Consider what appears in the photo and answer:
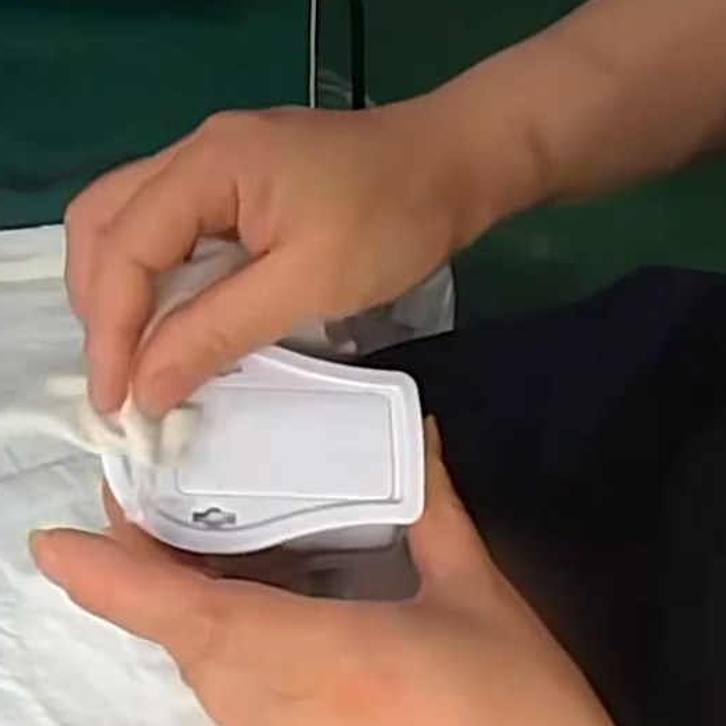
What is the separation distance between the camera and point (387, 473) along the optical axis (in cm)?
28.2

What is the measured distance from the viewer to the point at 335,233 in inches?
10.36

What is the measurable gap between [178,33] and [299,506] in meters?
0.23

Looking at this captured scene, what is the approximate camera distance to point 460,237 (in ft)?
0.92

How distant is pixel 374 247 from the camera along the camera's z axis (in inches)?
10.56

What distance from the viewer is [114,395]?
0.27 meters

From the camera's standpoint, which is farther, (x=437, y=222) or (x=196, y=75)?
(x=196, y=75)

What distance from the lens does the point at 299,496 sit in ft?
0.90

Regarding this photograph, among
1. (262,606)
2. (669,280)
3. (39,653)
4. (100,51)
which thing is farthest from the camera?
(669,280)

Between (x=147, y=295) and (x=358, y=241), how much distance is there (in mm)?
59

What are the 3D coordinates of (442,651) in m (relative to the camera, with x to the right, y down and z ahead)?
(0.019, 0.071, 0.251)

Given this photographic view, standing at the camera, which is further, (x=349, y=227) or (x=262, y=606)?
(x=349, y=227)

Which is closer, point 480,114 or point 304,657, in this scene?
point 304,657

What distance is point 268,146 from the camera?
10.00 inches

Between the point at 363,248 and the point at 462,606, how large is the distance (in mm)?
98

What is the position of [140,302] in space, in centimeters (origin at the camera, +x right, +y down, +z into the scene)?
(-6.0, -1.6, 25.9)

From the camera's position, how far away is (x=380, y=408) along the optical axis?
0.945ft

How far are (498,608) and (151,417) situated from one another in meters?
0.10

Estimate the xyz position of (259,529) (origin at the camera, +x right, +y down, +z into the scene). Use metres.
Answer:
(-0.028, 0.045, 0.267)

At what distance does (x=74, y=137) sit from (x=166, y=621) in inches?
10.05

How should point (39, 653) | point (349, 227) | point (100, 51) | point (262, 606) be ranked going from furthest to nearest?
point (100, 51)
point (39, 653)
point (349, 227)
point (262, 606)

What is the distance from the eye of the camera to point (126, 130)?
0.42 m

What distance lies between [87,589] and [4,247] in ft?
0.54
